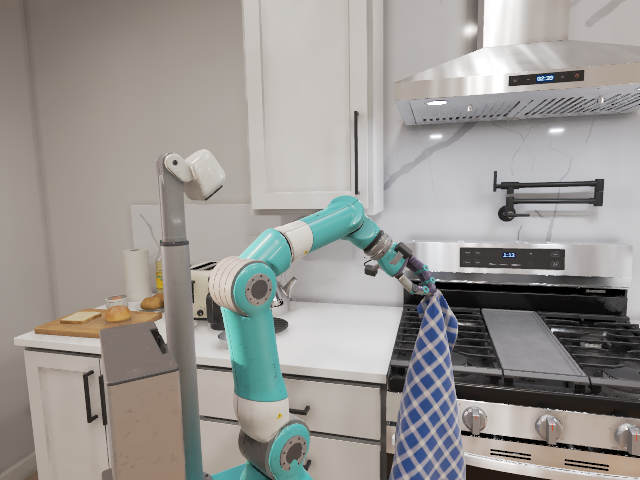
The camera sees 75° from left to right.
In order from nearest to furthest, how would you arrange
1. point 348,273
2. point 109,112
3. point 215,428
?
1. point 215,428
2. point 348,273
3. point 109,112

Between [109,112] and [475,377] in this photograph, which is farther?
[109,112]

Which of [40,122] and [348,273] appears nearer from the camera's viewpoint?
[348,273]

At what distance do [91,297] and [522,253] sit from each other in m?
2.045

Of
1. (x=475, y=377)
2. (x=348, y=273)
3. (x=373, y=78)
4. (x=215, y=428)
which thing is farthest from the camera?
(x=348, y=273)

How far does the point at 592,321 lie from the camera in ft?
4.823

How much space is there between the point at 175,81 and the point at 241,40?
1.187ft

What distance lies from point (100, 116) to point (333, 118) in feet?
4.185

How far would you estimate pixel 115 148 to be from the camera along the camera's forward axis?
201.8 centimetres

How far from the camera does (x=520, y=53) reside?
3.996 ft

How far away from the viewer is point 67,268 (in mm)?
2190

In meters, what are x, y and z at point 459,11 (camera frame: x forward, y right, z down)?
(1.532, 0.512, -0.838)

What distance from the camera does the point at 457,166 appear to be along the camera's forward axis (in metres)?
1.602

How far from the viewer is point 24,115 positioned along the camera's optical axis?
6.779 feet

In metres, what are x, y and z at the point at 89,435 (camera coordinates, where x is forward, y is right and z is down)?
(1.446, -0.798, 0.677)

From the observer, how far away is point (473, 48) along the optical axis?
153.5 cm

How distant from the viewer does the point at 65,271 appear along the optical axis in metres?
2.196

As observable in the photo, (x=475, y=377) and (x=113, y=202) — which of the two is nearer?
(x=475, y=377)

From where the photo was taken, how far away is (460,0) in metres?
1.526

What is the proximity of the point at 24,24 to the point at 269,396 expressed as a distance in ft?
7.718

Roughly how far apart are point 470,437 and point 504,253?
2.343ft

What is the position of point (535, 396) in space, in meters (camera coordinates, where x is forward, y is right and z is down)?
(0.987, 0.509, 0.370)

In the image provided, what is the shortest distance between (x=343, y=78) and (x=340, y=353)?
887mm
